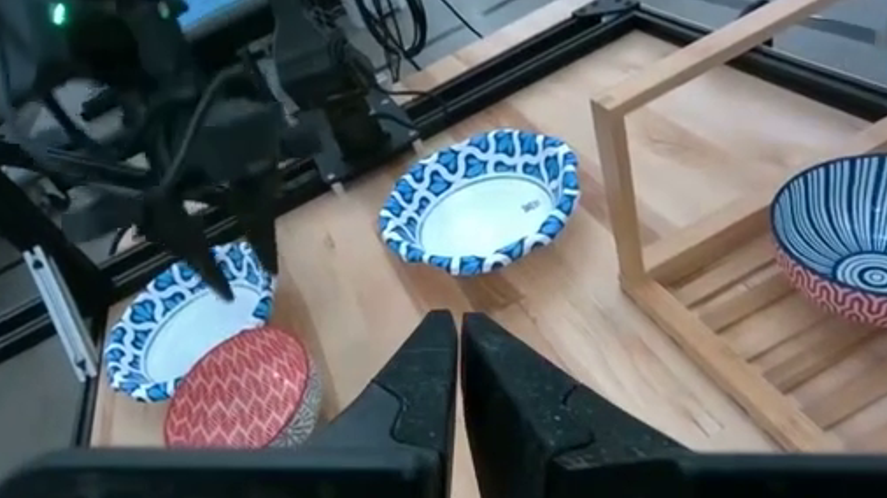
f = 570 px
left/right shift for the blue bowl at (x=866, y=209): right 28.5 cm
fingertips to the red-rimmed bowl at (x=244, y=404): 34.9 cm
the blue bowl at (x=866, y=209) axial distance ahead of gripper: 25.4 cm
